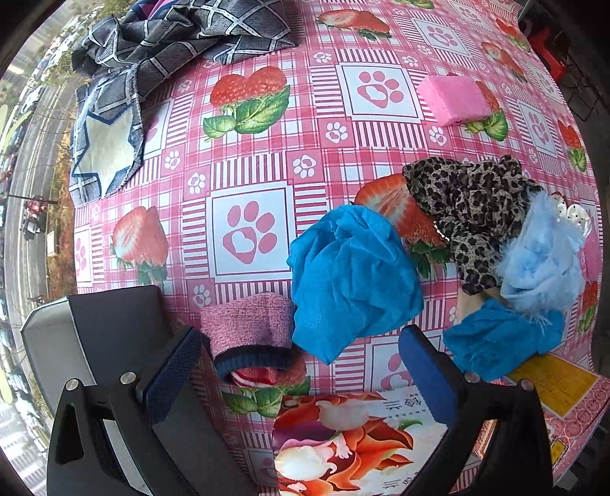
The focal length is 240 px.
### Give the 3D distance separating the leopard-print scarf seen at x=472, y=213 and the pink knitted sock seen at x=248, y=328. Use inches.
6.4 inches

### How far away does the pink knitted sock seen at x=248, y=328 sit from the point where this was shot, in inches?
5.7 inches

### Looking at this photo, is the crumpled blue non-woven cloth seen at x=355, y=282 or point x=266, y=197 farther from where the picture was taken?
point x=266, y=197

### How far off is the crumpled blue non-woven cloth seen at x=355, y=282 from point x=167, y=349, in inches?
3.7 inches

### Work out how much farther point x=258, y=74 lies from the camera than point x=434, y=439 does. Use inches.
2.7 inches

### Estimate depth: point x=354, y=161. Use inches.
6.5 inches

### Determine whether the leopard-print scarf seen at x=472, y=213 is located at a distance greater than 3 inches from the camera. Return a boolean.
true

